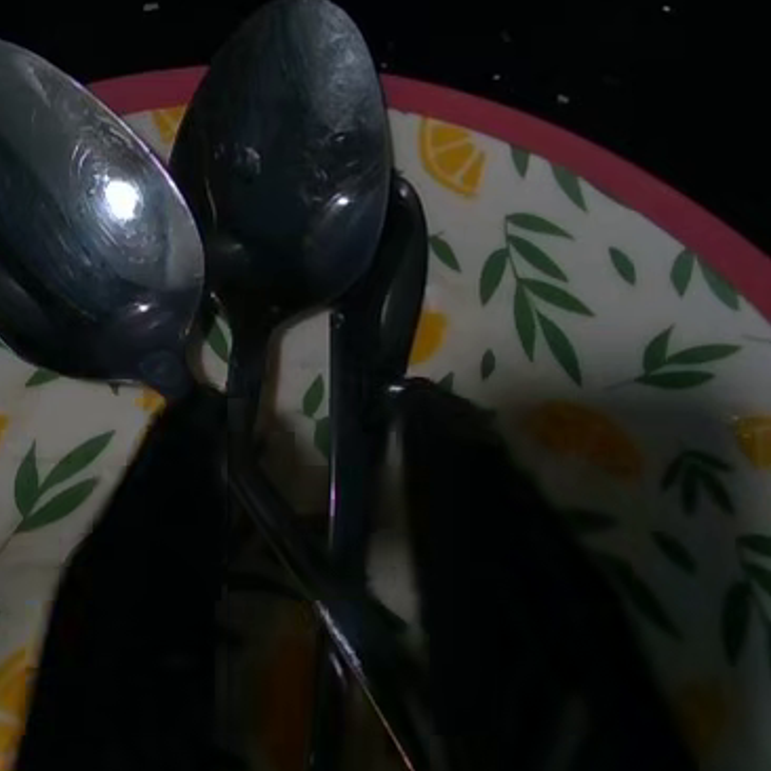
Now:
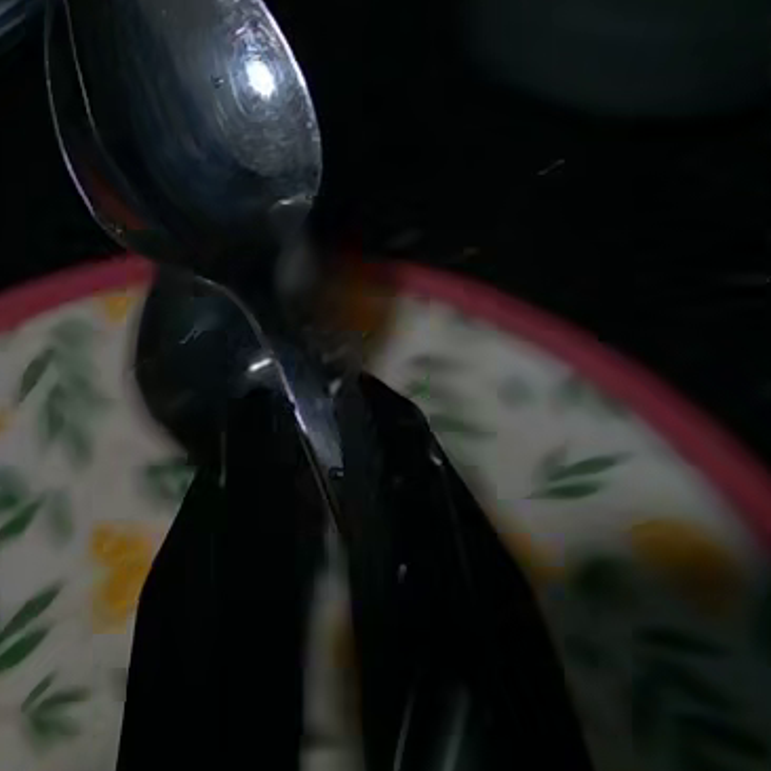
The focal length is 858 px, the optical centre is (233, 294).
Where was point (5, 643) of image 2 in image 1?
[48, 494]
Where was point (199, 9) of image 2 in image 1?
moved
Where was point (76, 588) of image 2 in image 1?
[124, 443]
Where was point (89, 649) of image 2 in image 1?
hidden
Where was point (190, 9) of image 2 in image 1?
moved
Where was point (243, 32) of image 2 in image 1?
moved
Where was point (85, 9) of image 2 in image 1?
moved
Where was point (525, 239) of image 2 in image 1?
[627, 94]
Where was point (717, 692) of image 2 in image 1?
out of view
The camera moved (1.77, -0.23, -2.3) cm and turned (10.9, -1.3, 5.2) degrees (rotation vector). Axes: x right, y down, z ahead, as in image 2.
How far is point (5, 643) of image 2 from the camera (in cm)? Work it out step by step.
Same point in image 1: (48, 494)
Lens distortion: small
Corrected for the turn = (48, 494) rotated by (-10.9, 1.3, -5.2) degrees = (84, 691)
Shift in x = 84 − 5 = 79 px
Pixels from centre = 84 − 233 = -149 px
Depth = (focal length × move right − pixels from centre × move ahead) ÷ shift = (858 × 1.77 − (-149) × (-2.3)) ÷ 79 = (1518.66 − 342.7) ÷ 79 = 1175.96 ÷ 79 = 14.9 cm
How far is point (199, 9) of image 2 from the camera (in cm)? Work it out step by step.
Same point in image 1: it moved, so can't triangulate
Estimated depth ≈ 12.6 cm
